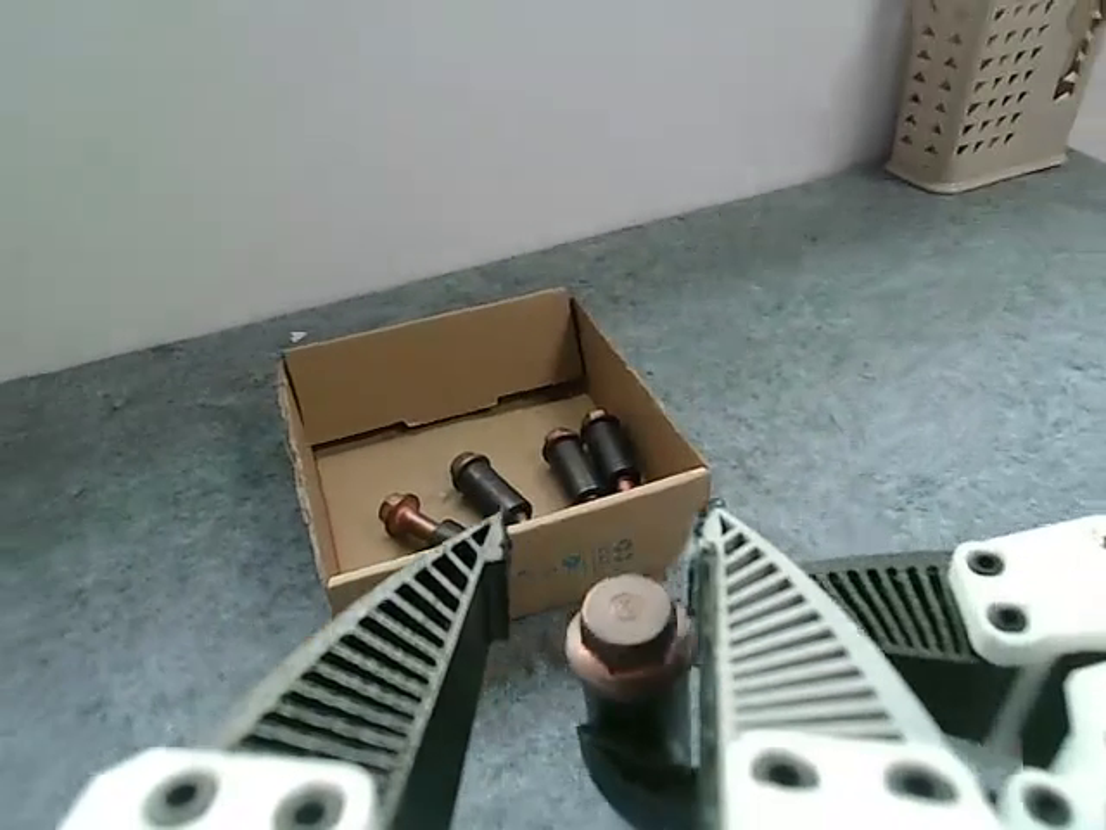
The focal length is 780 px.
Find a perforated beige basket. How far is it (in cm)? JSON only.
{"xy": [994, 89], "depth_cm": 58.9}
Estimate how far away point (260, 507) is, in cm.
37.1
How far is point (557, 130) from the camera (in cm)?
51.9
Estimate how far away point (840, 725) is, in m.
0.08
